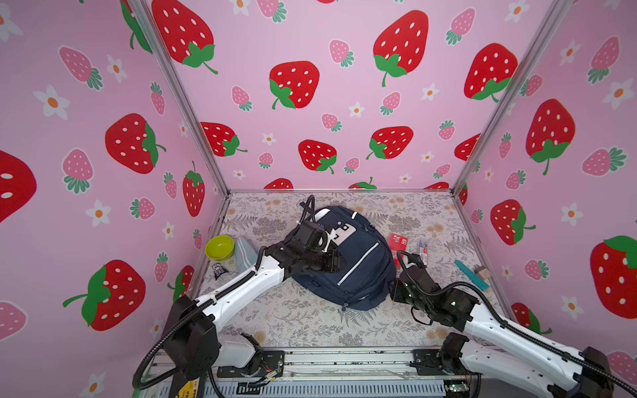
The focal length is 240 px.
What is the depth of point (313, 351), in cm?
78.8
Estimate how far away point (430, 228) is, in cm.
109.7
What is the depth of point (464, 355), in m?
0.624
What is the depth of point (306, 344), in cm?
79.5
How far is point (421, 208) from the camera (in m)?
1.178
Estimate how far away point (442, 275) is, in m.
0.947
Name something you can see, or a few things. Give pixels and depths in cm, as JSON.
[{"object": "green lid clear jar", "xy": [225, 246], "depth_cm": 99.5}, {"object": "teal pen case", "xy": [463, 267], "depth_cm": 96.9}]
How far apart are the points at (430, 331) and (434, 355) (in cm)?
7.6
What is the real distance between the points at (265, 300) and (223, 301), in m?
0.465
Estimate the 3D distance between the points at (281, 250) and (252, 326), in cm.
41.2
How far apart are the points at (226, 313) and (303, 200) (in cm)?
80.2
